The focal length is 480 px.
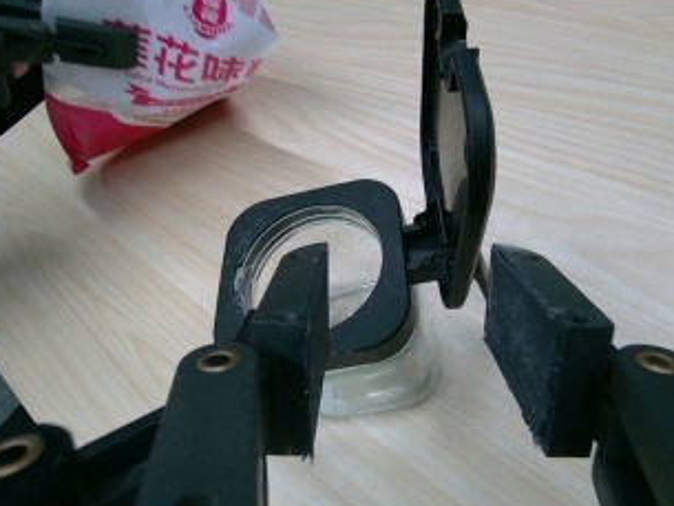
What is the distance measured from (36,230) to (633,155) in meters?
0.41

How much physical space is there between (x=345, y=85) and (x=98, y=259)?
21.6 cm

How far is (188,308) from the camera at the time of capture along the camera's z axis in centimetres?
29.5

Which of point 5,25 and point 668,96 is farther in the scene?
point 668,96

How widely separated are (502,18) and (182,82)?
234 millimetres

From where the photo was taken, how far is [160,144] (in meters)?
0.39

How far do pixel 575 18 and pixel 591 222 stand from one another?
17.4 centimetres

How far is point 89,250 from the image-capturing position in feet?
1.14

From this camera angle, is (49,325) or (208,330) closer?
(208,330)

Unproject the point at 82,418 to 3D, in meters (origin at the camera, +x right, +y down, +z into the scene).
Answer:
(-0.141, 0.092, 0.276)

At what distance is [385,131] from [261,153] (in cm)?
9.1

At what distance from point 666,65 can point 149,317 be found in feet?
1.16

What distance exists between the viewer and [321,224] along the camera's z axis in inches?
7.75

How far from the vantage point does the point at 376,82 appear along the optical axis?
351 mm

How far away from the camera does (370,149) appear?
0.32 meters

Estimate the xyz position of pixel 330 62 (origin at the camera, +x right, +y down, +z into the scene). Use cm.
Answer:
(-0.5, -15.1, 38.0)

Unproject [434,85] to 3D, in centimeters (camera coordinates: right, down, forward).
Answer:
(2.9, -5.0, 14.2)

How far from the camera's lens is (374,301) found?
16.3 centimetres

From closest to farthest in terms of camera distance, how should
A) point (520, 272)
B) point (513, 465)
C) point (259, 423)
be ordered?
point (259, 423)
point (520, 272)
point (513, 465)

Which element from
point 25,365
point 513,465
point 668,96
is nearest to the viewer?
point 513,465

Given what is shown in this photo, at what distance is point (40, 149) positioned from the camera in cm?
43.9

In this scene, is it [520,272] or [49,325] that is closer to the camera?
[520,272]

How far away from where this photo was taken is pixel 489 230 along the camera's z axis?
0.26 m
